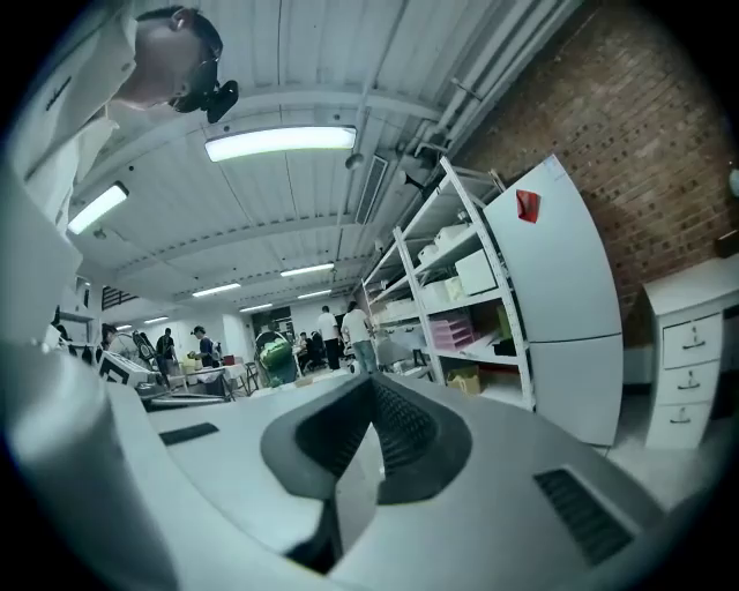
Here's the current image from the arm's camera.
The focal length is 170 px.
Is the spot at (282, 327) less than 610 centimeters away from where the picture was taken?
Yes.
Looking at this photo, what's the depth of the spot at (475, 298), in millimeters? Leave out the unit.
1101
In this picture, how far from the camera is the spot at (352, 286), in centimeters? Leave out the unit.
556.0
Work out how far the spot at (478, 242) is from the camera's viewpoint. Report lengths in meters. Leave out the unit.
1.228
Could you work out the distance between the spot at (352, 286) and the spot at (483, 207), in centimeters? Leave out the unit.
478.8
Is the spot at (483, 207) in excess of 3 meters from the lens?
No.
